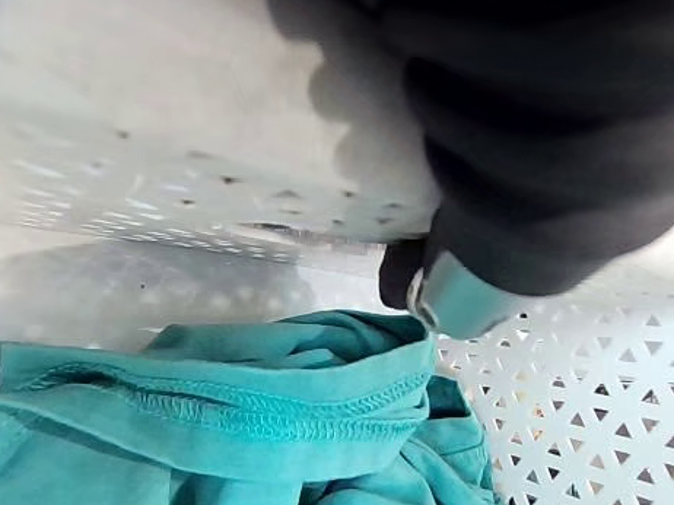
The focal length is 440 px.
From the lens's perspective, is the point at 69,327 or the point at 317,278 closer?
the point at 69,327

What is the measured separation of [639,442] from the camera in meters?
0.174

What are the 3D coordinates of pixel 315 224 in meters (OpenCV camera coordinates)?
(-0.005, -0.006, 0.100)

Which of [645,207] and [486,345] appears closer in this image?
[645,207]

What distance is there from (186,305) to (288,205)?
0.472 ft

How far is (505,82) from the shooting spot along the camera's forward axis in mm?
46

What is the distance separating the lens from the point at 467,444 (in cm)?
18.4

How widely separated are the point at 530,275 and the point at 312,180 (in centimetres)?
3.7

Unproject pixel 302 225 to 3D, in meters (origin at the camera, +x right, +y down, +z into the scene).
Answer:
(-0.008, -0.007, 0.106)

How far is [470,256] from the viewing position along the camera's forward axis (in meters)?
0.071

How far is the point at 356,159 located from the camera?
0.063m

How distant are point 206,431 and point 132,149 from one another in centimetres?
7.6

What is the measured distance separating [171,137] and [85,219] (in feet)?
0.308

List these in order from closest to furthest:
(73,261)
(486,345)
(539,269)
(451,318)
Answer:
1. (539,269)
2. (451,318)
3. (73,261)
4. (486,345)

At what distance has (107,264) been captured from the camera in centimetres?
19.3

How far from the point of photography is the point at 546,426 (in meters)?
0.203

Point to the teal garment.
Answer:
(194, 454)

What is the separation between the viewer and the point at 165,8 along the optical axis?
0.045 meters
